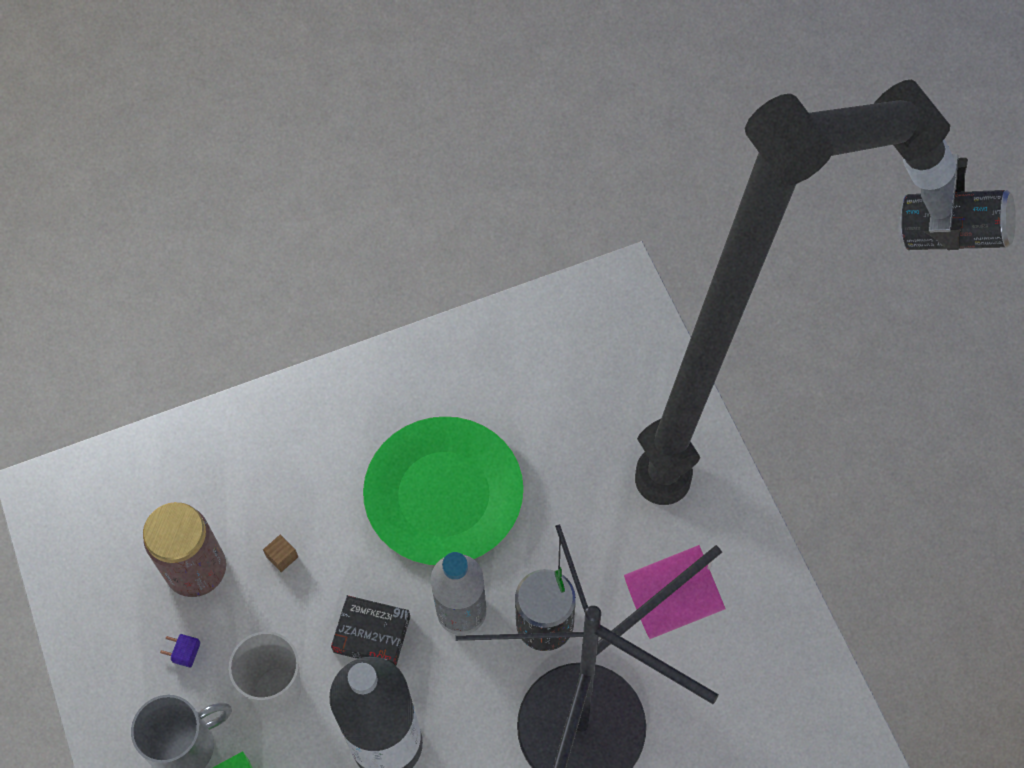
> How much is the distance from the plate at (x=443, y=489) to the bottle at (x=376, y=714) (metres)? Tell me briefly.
Looks like 0.45 meters.
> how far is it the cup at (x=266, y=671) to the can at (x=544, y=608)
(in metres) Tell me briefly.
approx 0.37 meters
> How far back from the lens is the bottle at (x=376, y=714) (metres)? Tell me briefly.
About 1.70 meters from the camera.
